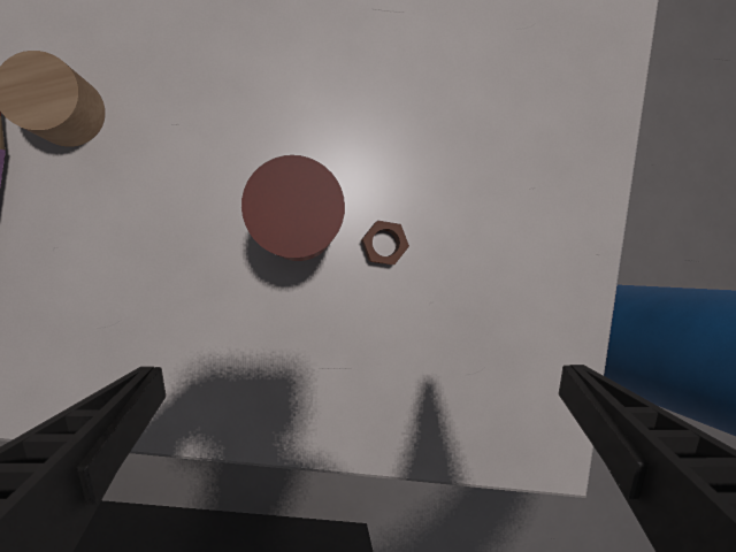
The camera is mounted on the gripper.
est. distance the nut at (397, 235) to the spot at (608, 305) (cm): 11.8
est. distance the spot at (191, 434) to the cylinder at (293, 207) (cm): 12.6
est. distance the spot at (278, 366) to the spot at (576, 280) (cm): 15.5
